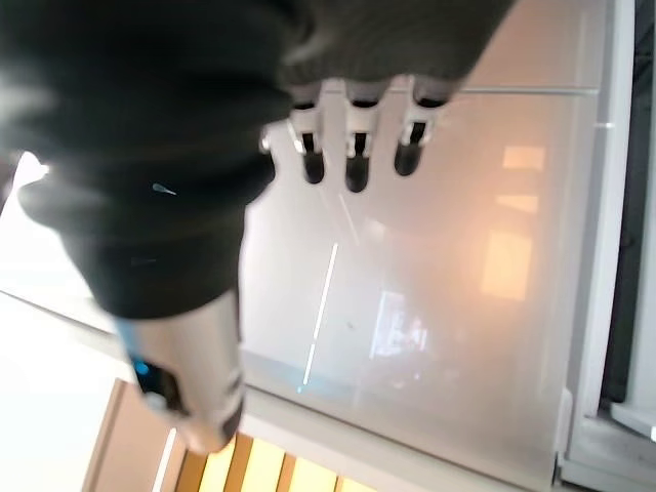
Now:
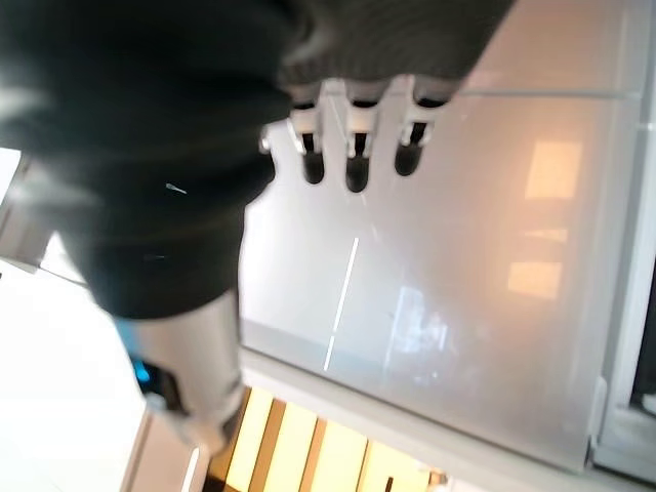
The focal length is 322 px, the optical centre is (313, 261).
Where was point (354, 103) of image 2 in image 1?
on the gripper
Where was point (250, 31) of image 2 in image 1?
on the gripper
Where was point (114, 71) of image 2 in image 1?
on the gripper
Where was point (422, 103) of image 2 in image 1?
on the gripper
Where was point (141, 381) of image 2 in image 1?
on the gripper
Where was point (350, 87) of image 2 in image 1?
on the gripper
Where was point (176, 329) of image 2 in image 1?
on the gripper
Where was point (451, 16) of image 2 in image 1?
on the gripper
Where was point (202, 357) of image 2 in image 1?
on the gripper
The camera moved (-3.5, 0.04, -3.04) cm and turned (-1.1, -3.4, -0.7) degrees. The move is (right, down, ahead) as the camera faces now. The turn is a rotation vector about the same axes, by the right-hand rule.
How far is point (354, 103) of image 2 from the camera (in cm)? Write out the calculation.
Match in image 1: it moves with the camera, so can't triangulate
Depth ≈ 14.6 cm
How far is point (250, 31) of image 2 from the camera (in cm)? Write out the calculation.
Match in image 1: it moves with the camera, so can't triangulate
Depth ≈ 4.7 cm
